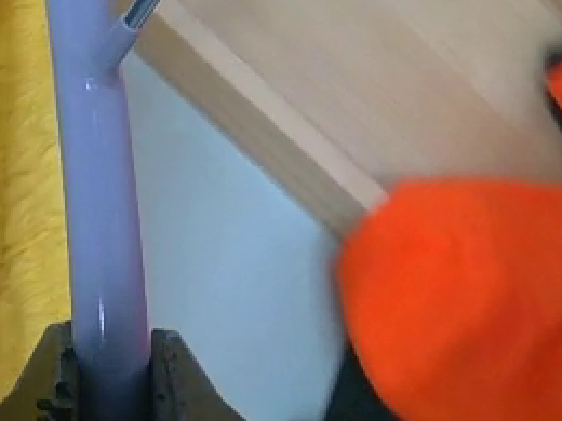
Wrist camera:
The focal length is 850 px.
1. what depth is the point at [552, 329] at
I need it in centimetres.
About 44.3 cm
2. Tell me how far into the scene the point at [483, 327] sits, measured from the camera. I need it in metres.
About 0.443 m
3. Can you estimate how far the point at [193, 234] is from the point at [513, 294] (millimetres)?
About 169 mm
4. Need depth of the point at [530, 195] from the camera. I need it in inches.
About 20.1 in
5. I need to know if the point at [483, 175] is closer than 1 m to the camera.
Yes
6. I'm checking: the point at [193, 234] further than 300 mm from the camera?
Yes
